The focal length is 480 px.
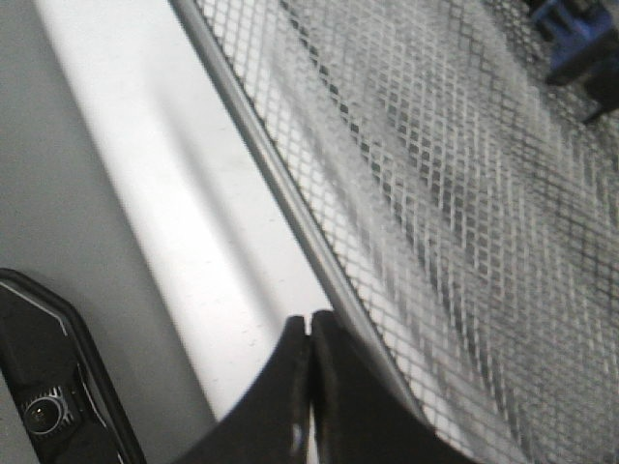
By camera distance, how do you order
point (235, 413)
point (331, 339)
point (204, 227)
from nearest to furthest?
point (235, 413), point (331, 339), point (204, 227)

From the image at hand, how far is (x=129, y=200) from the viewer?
0.21 metres

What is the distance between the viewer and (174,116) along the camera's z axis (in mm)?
220

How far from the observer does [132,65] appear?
223 mm

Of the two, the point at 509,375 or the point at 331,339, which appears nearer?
the point at 331,339

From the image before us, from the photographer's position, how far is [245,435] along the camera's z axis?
66 mm

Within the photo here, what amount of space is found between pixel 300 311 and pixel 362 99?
108 mm

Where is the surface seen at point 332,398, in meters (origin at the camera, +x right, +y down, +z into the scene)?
(0.004, 0.028, 0.076)

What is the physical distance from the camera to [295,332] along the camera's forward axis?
0.10 metres

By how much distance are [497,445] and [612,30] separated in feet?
0.66

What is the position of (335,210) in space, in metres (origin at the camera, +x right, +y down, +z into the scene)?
(0.013, -0.005, 0.222)

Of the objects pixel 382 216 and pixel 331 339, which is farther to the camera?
pixel 382 216

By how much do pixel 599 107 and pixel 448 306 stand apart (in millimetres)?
133

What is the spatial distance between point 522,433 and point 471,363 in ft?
0.12

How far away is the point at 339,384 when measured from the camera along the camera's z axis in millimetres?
80

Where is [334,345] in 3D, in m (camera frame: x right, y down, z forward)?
(0.005, 0.025, 0.094)

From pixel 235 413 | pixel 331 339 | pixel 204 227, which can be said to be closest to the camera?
pixel 235 413

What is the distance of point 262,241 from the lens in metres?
0.21

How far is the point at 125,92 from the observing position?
0.22 meters

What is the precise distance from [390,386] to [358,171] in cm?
10.2

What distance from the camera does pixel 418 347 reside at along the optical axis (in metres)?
0.21

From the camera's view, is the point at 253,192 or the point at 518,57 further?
the point at 518,57
